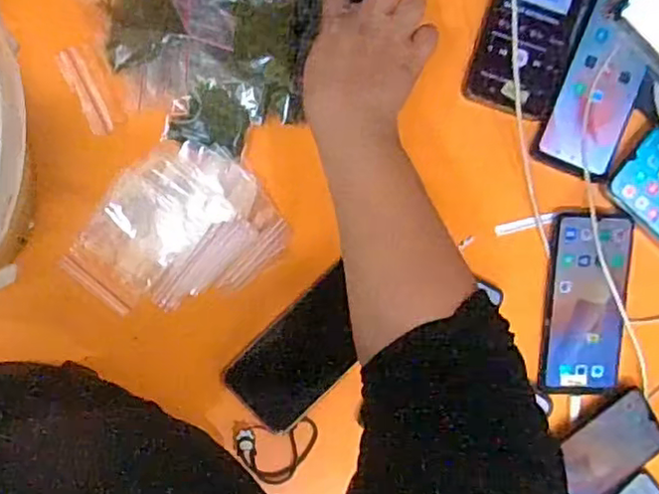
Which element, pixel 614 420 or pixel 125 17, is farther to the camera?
pixel 614 420

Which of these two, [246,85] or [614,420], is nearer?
[246,85]

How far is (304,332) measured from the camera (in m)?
0.541

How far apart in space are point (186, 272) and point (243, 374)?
0.101 m

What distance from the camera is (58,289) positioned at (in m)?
0.489

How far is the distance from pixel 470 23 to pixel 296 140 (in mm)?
182

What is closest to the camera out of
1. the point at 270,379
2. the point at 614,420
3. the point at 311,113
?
the point at 311,113

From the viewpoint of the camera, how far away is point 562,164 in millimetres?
610

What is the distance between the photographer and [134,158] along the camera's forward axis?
0.511m

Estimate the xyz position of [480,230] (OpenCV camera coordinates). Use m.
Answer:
(0.132, -0.012, 0.606)

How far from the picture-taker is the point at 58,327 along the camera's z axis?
18.97 inches

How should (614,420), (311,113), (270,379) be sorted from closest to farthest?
(311,113) → (270,379) → (614,420)

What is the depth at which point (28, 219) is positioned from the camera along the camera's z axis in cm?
48.0

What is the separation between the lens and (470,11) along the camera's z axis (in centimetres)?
59.1

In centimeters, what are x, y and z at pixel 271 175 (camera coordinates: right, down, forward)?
(-5.2, -6.0, 54.4)

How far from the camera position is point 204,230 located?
1.717 feet

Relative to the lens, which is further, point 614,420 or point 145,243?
point 614,420

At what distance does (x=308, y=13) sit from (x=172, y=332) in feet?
0.921

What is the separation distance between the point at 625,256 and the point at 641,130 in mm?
111

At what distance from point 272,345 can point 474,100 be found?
0.904 feet

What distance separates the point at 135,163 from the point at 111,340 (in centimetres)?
14.9

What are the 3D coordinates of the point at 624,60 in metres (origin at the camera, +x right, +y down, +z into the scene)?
(0.245, -0.155, 0.615)

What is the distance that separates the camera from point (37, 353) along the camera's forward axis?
1.533 feet
